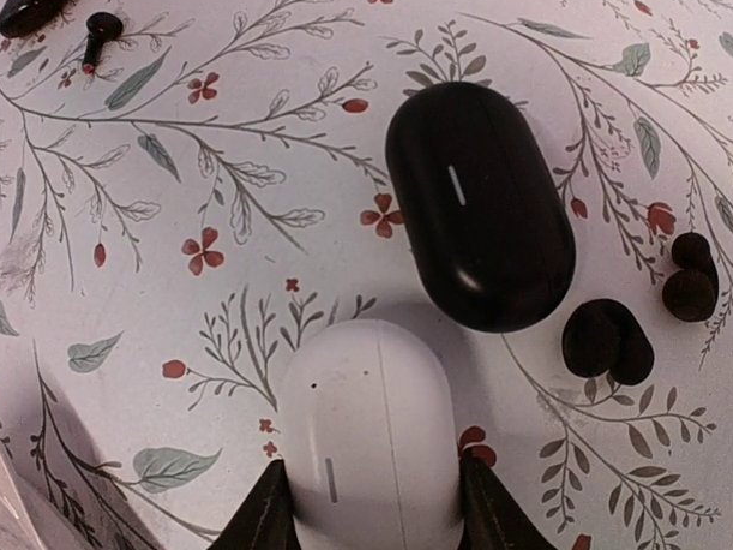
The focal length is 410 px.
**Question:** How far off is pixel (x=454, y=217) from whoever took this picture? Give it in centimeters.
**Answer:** Depth: 8.8 cm.

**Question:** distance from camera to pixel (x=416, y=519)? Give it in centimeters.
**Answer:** 7.3 cm, roughly.

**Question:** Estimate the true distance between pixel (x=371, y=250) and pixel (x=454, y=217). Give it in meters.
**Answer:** My estimate is 0.030 m.

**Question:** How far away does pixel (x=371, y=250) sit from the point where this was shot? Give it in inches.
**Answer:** Approximately 4.4 in.

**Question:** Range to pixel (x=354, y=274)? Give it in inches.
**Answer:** Close to 4.3 in.

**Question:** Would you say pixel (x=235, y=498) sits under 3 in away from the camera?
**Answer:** no

